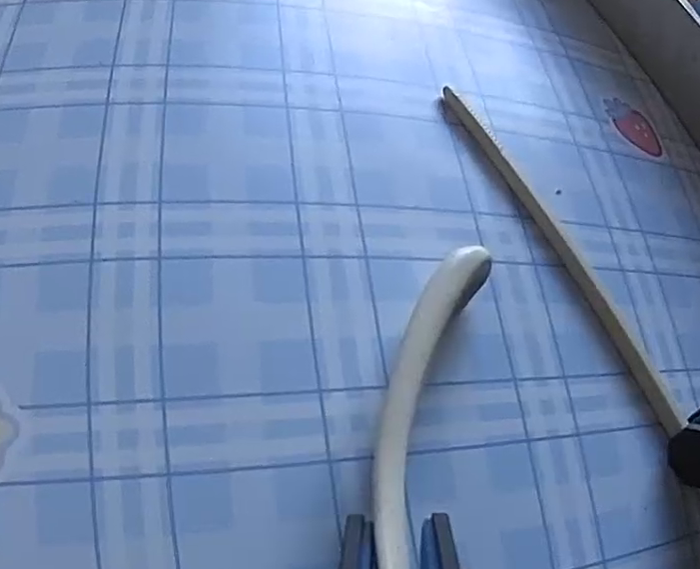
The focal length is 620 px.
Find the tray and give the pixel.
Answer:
(688, 44)

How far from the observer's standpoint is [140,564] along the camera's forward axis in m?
0.110

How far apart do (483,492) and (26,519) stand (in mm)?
104

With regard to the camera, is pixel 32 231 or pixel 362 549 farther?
pixel 32 231

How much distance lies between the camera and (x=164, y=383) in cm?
12.9

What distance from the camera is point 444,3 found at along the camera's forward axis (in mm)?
227

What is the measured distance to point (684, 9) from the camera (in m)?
0.219

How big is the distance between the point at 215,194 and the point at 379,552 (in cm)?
9.6

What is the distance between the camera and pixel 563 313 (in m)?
0.170

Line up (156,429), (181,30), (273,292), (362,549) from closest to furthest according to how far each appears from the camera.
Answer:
(362,549) → (156,429) → (273,292) → (181,30)

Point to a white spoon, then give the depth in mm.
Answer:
[417,366], 135 mm

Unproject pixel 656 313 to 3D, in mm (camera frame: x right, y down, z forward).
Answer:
(99, 7, 182)

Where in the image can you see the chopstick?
(588, 274)

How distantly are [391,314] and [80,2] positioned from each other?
0.481 ft

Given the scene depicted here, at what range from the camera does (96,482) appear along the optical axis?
0.377 ft

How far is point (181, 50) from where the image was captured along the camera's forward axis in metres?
0.177

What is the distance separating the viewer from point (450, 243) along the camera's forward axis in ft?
0.555

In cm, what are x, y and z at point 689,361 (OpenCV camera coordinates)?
(11.0, 2.2, 17.8)

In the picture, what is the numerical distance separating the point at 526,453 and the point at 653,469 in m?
0.044

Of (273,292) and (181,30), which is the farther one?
(181,30)
